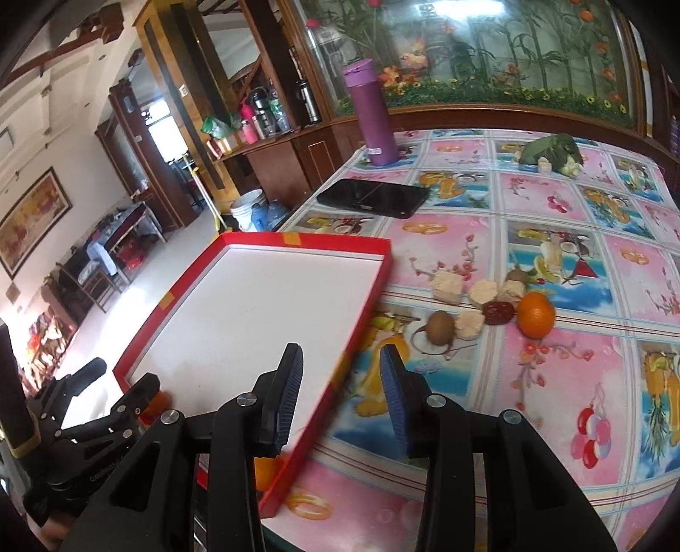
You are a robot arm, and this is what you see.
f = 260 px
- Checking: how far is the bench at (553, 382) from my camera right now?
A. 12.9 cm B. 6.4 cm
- A.
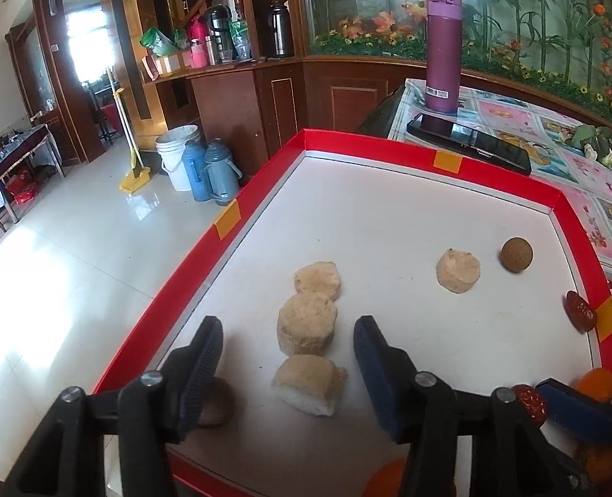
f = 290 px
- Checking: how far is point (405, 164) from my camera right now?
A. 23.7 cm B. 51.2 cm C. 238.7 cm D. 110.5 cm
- A.
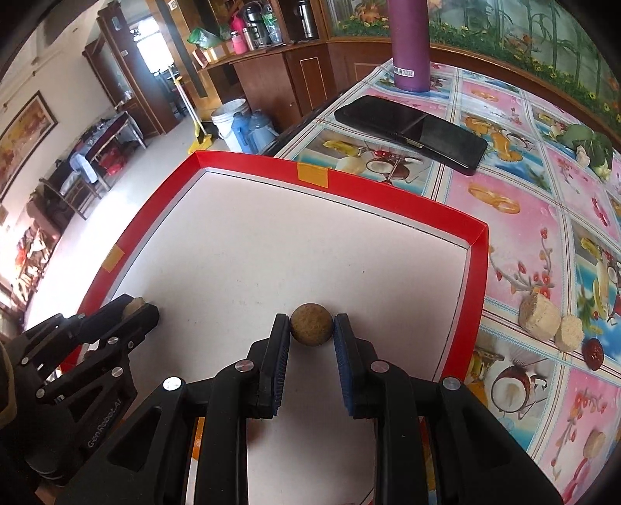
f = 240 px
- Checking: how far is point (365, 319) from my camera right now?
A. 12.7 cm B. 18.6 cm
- A.
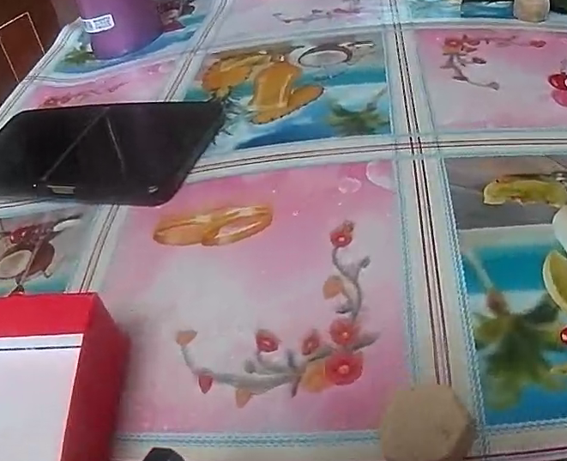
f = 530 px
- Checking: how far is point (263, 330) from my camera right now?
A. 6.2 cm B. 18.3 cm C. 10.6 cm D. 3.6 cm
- B.
